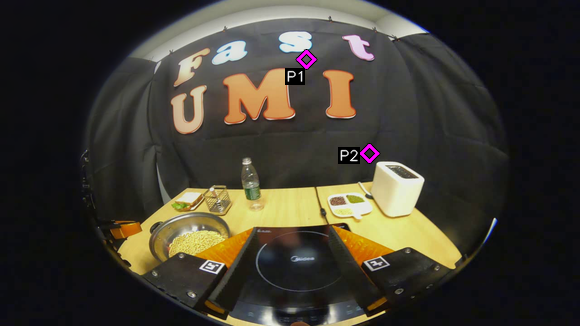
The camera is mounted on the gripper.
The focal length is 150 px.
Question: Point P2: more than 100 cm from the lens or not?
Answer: No.

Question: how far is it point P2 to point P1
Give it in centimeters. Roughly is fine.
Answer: Approximately 68 cm.

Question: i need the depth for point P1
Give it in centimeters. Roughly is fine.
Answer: Approximately 56 cm.

